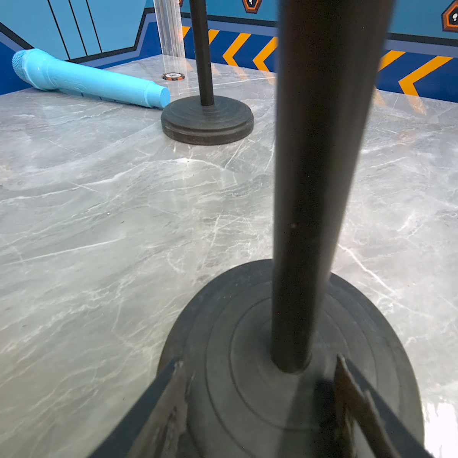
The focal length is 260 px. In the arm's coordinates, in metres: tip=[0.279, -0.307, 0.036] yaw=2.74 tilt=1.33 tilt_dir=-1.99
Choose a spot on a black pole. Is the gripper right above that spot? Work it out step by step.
Black pole: at (199, 18)
Spot straight below the gripper: (261, 369)
Error right in the picture ≈ -0.066 m
Error up in the picture ≈ 0.283 m
Picture right, in the arm's axes = (cos(yaw), sin(yaw)) = (cos(2.74), sin(2.74)) = (-0.920, 0.391)
Picture up, in the arm's axes = (-sin(yaw), cos(yaw)) = (-0.391, -0.920)
Move = error right × picture right + error up × picture up = -0.066 × (-0.920, 0.391) + 0.283 × (-0.391, -0.920) = (-0.050, -0.286) m
New position = tip + move = (0.279, -0.307) + (-0.050, -0.286) = (0.229, -0.593) m
Length of the move = √((-0.050)² + (-0.286)²) = 0.290 m
Lined up (within 0.02 m)? 0.290 ≥ 0.02, so no
